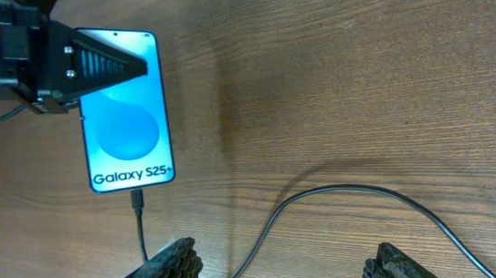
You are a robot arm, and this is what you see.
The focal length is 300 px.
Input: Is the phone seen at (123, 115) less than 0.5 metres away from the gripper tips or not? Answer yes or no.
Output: yes
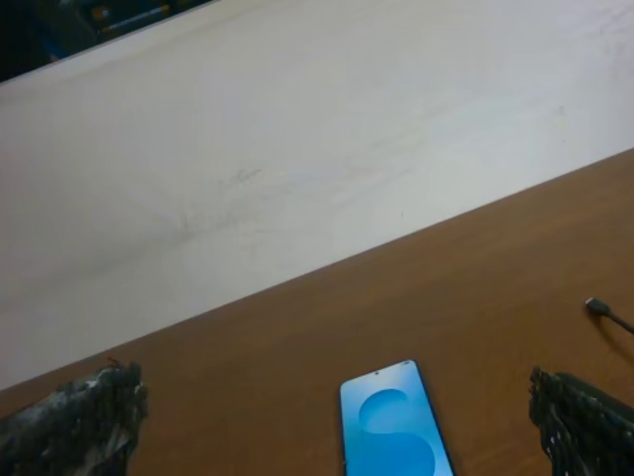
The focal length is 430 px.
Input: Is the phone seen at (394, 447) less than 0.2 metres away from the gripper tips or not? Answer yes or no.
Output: no
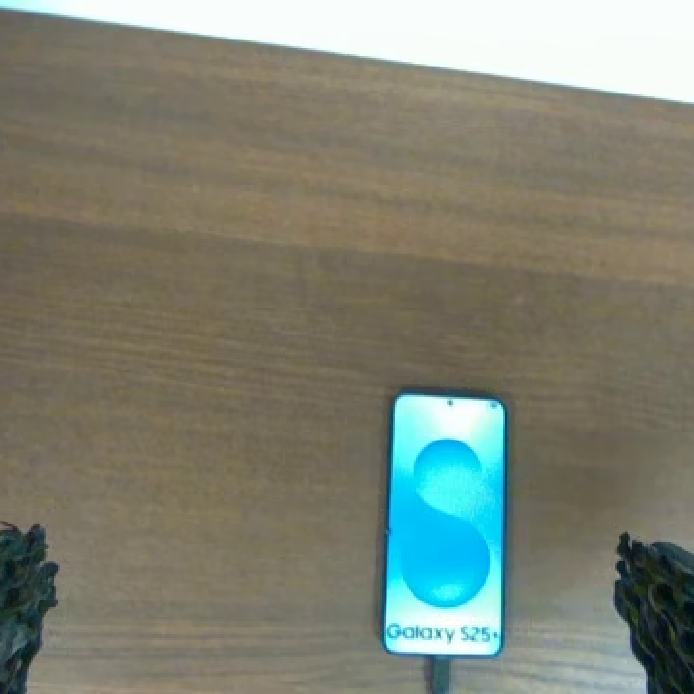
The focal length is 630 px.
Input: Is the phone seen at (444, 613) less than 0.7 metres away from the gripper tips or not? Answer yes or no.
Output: yes
